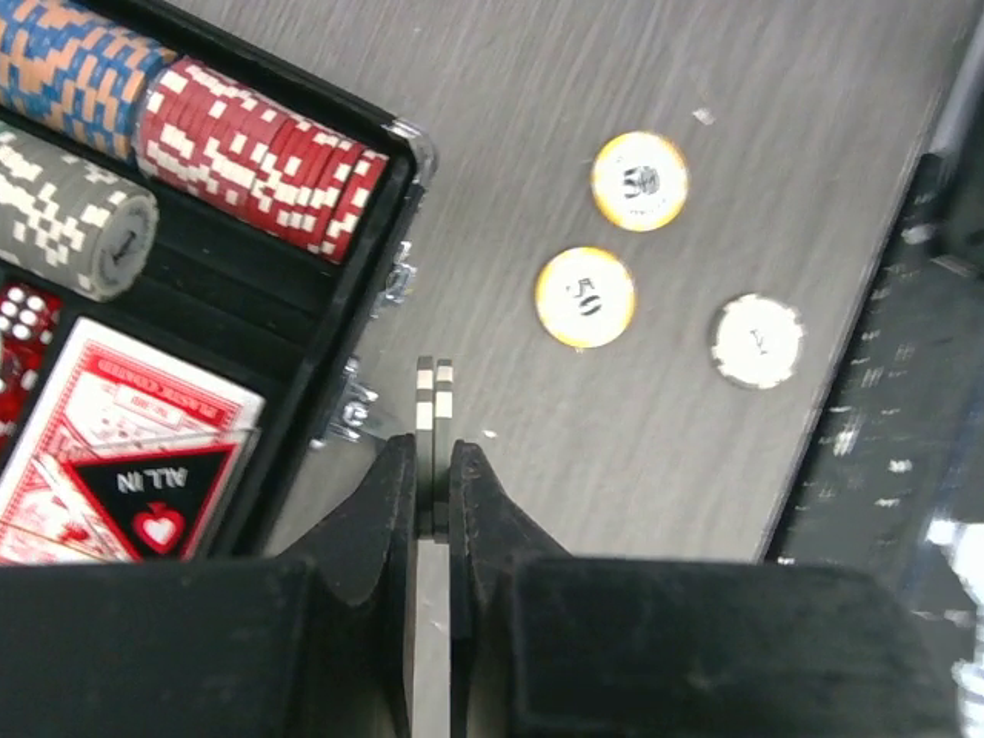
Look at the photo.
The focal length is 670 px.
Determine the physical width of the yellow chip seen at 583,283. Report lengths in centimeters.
4.0 centimeters.
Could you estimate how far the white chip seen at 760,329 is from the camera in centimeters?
27.7 centimeters.
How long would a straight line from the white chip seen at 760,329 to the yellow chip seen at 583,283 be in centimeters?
8.0 centimeters.
